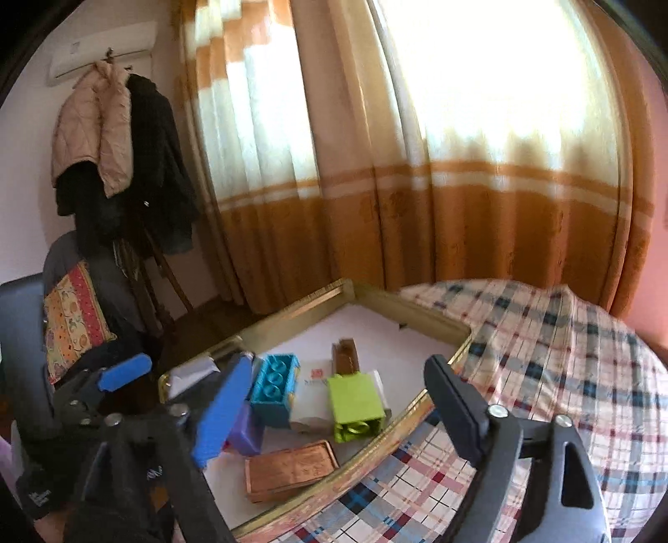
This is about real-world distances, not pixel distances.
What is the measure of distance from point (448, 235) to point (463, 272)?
0.393 ft

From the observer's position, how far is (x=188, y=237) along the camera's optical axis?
1144 mm

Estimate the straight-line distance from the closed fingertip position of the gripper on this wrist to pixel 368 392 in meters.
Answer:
0.05

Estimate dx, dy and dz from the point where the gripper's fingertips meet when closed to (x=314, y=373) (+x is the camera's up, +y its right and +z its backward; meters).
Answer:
(-0.046, -0.023, -0.108)

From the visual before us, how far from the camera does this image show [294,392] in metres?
0.22

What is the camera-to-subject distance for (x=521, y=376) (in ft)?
0.70

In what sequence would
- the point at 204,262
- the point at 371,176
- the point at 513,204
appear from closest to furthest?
the point at 513,204, the point at 371,176, the point at 204,262

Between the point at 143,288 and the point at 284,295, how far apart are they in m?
0.77

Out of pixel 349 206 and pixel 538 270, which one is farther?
pixel 349 206

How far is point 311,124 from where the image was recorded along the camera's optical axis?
60.8 centimetres

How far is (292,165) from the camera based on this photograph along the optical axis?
2.911 ft

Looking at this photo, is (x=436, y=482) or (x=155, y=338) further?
(x=155, y=338)

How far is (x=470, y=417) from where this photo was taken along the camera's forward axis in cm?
6.7

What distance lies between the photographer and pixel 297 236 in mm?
1005

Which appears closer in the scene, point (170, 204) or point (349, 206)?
point (349, 206)

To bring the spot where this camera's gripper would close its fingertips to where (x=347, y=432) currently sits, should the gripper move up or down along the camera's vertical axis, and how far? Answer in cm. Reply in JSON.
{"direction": "down", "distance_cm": 5.9}

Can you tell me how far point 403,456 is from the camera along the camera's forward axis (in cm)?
17.8

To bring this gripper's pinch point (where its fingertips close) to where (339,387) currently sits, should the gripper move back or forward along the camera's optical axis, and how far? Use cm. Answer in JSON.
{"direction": "forward", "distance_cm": 3.4}

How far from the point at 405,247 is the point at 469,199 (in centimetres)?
24.7

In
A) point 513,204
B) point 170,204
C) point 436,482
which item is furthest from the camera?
point 170,204

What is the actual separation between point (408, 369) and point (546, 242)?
494mm

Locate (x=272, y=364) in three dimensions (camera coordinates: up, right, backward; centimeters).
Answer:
(-7.4, -6.2, -23.5)

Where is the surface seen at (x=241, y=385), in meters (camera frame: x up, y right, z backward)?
(-0.040, -0.040, -0.096)

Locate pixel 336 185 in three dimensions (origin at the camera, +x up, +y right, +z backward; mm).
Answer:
(280, -1, -666)

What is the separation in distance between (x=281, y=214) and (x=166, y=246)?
61.0 cm

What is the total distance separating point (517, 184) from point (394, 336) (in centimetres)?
48.9

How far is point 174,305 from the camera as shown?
1.35 m
